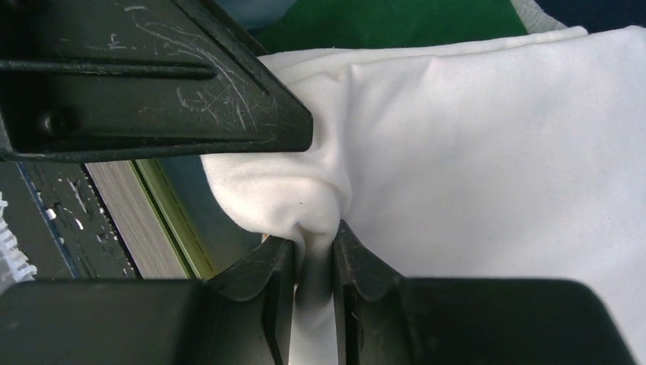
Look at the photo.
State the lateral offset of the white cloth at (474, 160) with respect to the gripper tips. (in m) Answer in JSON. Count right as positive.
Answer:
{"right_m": 0.078}
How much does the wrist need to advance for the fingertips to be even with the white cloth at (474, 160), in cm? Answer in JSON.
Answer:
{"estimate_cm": 3.0}
